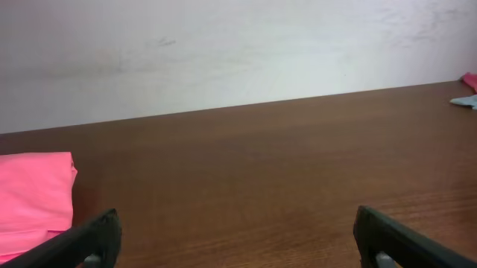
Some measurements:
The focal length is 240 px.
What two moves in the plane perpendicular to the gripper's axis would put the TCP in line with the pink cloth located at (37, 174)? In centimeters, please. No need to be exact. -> To line the gripper up with the pink cloth located at (37, 174) in its own frame, it should move 27 cm left and 12 cm down.
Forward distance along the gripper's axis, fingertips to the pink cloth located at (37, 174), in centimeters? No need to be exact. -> The remaining forward travel before the fingers are even with the pink cloth located at (37, 174) is 19 cm.
